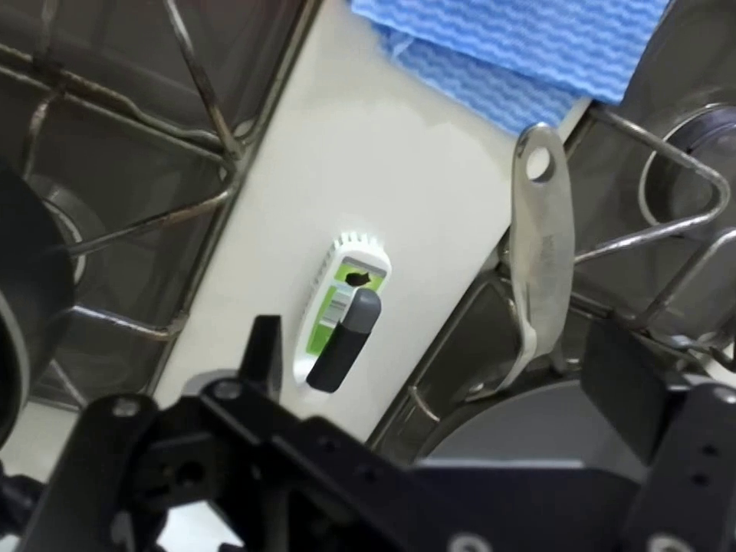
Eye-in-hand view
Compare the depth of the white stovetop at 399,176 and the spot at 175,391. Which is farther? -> spot at 175,391
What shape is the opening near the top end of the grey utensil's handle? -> The opening is a rounded oval.
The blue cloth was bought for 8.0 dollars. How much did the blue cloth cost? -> 8.0 dollars
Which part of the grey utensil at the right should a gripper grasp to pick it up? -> its handle
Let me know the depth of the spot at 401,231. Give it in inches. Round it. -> 14
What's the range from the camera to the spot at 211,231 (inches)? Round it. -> 13
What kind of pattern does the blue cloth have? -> wavy ridges
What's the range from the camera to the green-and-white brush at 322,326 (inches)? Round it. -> 14
